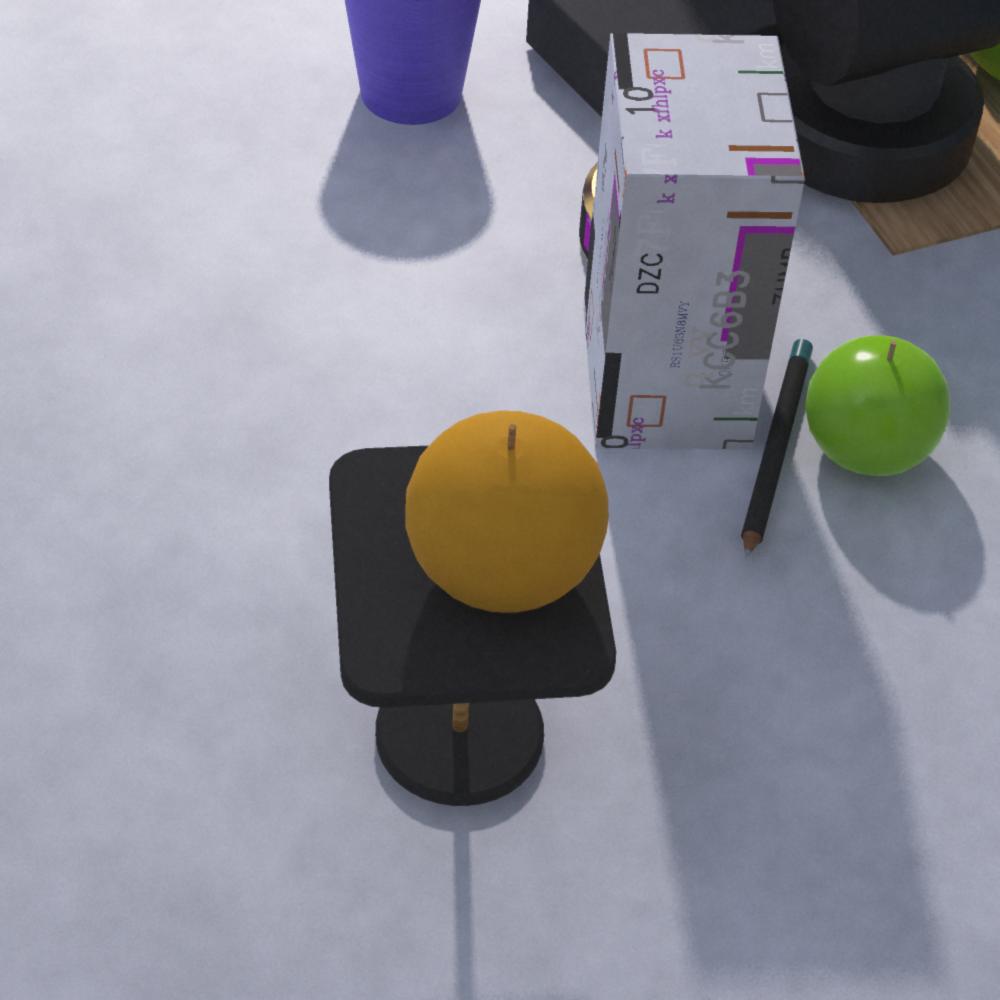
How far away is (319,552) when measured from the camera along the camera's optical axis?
0.897m

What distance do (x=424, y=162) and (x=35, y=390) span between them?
0.789ft

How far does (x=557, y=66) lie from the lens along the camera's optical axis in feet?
3.647

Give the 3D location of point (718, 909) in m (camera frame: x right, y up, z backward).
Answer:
(0.082, -0.154, -0.791)

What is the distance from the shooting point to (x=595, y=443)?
3.083 ft

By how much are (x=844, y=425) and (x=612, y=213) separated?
0.137 meters

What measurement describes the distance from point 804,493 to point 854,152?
0.200 m

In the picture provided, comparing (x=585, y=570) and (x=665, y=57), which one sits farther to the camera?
(x=665, y=57)

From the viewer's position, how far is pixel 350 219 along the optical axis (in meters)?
1.037

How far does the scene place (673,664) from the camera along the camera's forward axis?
86.5 centimetres

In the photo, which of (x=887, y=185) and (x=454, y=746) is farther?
(x=887, y=185)

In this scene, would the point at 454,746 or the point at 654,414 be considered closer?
the point at 454,746

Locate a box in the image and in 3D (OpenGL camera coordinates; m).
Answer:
[688,238], at (0.076, 0.106, -0.849)

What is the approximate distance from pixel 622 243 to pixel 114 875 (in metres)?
0.318

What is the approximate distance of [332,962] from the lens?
769 mm

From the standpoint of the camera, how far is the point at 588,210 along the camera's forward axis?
1001 millimetres

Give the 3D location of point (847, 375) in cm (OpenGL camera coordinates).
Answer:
(15.0, 5.4, -90.5)

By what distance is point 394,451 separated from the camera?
0.787 metres
